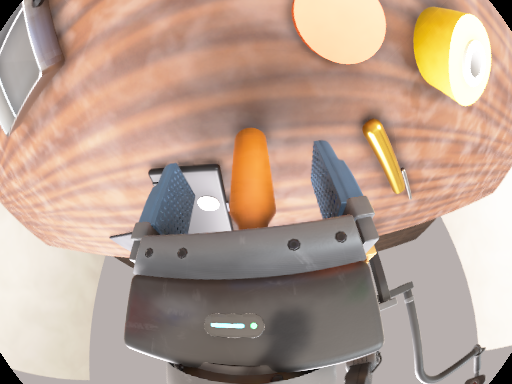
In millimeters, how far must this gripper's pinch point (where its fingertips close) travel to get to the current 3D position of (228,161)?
37

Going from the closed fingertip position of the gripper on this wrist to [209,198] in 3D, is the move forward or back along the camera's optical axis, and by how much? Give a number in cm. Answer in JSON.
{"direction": "forward", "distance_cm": 5.1}

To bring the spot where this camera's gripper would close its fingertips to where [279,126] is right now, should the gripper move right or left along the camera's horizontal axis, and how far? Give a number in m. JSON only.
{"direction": "right", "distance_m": 0.025}

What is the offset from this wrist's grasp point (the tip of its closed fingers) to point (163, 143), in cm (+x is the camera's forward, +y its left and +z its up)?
(1.0, 7.4, 2.7)

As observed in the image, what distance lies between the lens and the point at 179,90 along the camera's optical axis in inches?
4.23

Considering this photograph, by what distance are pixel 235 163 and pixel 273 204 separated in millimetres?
38

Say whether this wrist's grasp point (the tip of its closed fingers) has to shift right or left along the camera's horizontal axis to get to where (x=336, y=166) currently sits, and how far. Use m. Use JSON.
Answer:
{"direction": "right", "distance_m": 0.051}

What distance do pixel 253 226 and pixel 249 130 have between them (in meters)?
0.08

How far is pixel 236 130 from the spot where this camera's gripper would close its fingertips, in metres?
0.04

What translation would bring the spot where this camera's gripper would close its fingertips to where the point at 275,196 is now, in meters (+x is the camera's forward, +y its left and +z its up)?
(0.070, -0.028, -0.020)

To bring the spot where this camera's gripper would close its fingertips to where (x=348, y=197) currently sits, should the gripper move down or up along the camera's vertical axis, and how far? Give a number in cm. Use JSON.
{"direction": "down", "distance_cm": 1.8}

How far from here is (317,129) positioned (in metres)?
0.14

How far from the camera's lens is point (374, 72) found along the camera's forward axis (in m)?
0.10

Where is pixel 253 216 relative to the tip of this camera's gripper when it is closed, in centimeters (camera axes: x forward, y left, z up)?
(-4.2, -0.5, -2.7)

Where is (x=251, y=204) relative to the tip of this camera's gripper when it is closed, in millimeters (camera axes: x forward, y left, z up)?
(-41, -4, -22)

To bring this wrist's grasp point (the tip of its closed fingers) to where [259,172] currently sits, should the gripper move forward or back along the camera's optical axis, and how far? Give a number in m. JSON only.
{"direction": "back", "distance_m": 0.028}

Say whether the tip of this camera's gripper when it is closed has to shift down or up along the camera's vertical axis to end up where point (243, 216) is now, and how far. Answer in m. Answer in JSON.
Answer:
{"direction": "down", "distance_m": 0.027}

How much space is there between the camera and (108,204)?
201 millimetres

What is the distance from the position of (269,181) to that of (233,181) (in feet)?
0.07

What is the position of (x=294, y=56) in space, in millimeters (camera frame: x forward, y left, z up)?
(94, -25, 88)
